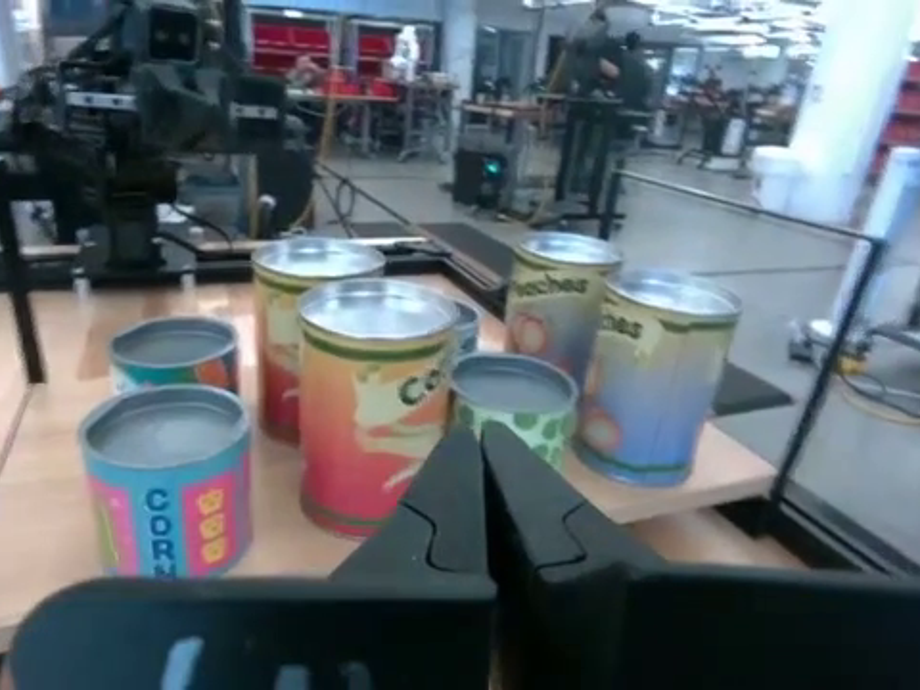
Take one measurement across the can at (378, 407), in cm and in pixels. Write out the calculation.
Real size ≈ 6.5 cm
Edge pixels: (299, 407), (447, 407)
Apparent size = 447 - 299 = 148 px
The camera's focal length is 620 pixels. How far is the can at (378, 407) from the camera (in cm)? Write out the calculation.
Depth = focal length × real size / apparent size = 620 × 6.5 / 148 = 27.2 cm
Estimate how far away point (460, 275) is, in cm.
74.0
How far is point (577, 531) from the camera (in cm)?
6.7
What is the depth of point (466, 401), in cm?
29.6
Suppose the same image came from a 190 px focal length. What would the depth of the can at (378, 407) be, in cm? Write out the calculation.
Depth = focal length × real size / apparent size = 190 × 6.5 / 148 = 8.3 cm
